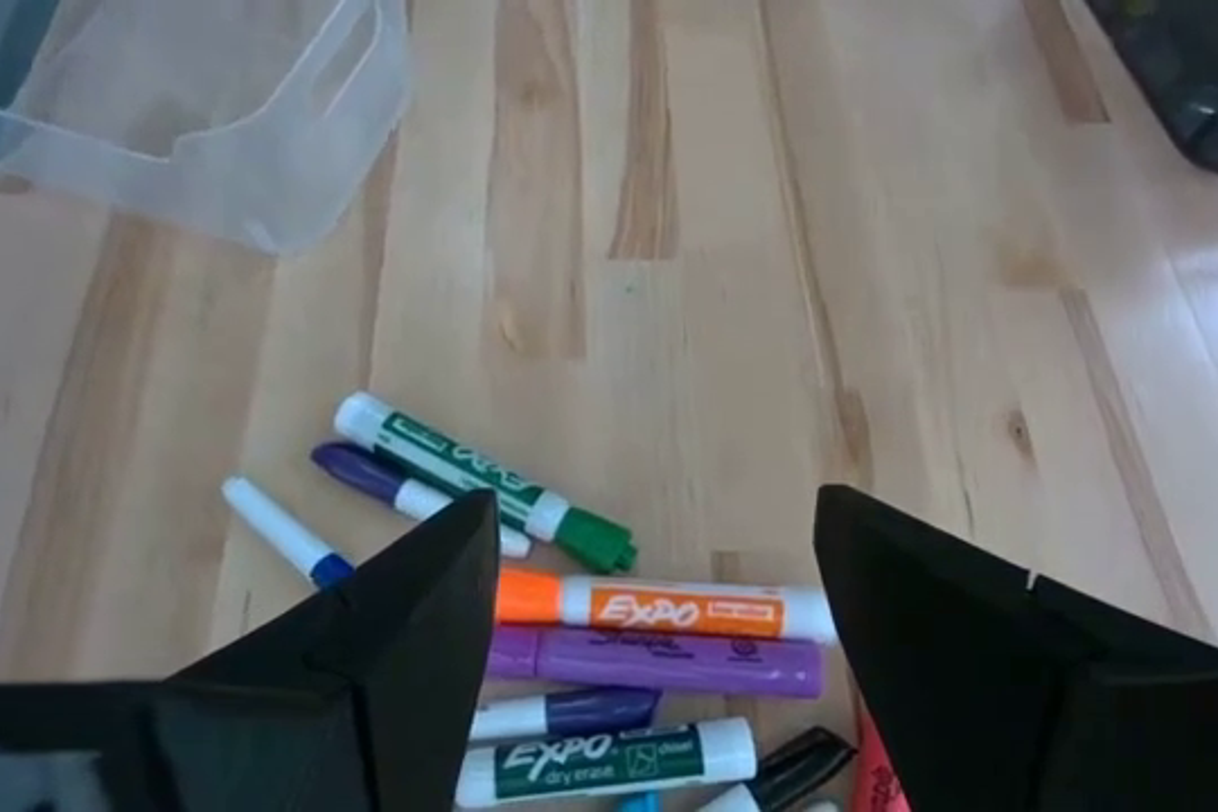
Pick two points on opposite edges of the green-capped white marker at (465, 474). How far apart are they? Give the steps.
Actual span ≈ 12.1 cm
Opposite edges: (339, 408), (633, 562)
Apparent span = √((633 - 339)² + (562 - 408)²) = 332 px
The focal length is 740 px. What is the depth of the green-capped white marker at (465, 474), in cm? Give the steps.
Depth = focal length · actual span / apparent span = 740 · 12.1 / 332 = 27.0 cm
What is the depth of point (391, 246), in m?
0.321
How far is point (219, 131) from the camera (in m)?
0.245
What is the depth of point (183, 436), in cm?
28.2
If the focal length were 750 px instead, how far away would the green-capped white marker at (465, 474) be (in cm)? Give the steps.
Depth = focal length · actual span / apparent span = 750 · 12.1 / 332 = 27.3 cm
